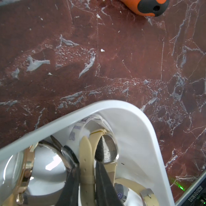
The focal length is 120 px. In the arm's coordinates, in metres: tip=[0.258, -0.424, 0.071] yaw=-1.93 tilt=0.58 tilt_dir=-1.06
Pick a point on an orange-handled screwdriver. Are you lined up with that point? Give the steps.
Orange-handled screwdriver: pixel (149, 7)
Where the gripper would land: (87, 167)
Gap right in the picture ≈ 0.100 m
Gap up in the picture ≈ 0.165 m
Picture right, in the arm's axes = (cos(yaw), sin(yaw)) = (cos(-1.93), sin(-1.93)) = (-0.352, -0.936)
Picture up, in the arm's axes = (-sin(yaw), cos(yaw)) = (0.936, -0.352)
Move = gap right × picture right + gap up × picture up = 0.100 × (-0.352, -0.936) + 0.165 × (0.936, -0.352) = (0.119, -0.152) m
Goal = tip + move = (0.258, -0.424) + (0.119, -0.152) = (0.377, -0.576) m
Distance to move = √(0.119² + (-0.152)²) = 0.193 m
Lined up (within 0.02 m)? 0.193 ≥ 0.02, so no
